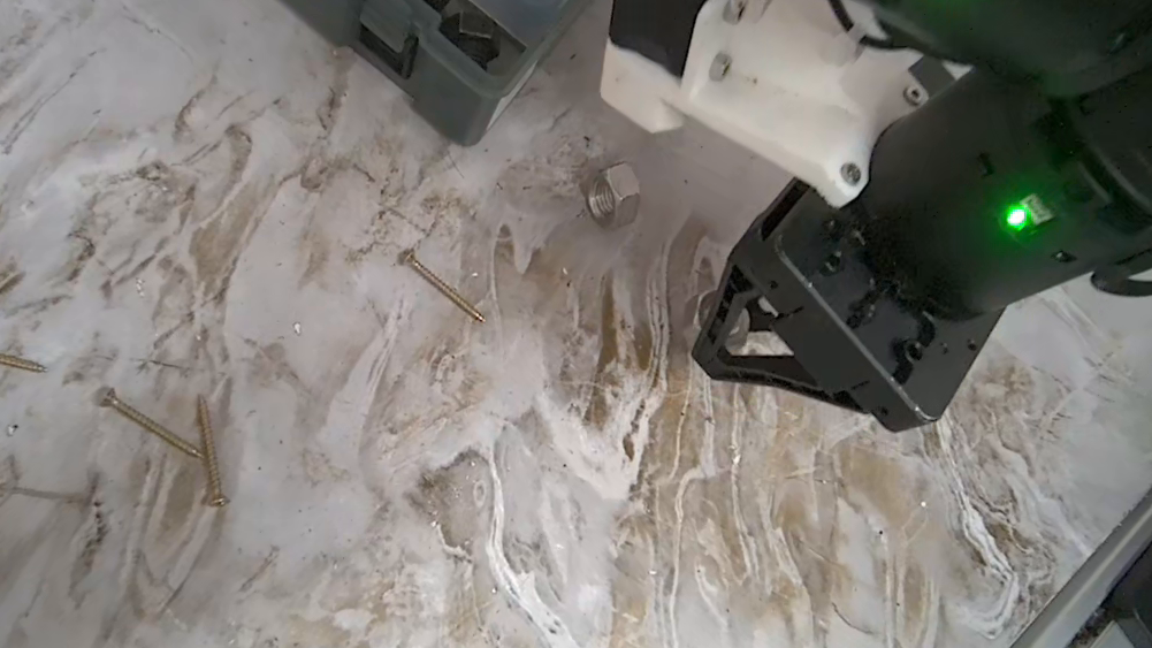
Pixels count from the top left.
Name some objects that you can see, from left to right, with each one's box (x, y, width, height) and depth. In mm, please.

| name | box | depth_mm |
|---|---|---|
| dark metal bolt | [440, 10, 61, 58] | 324 |
| metal nut | [582, 162, 59, 66] | 327 |

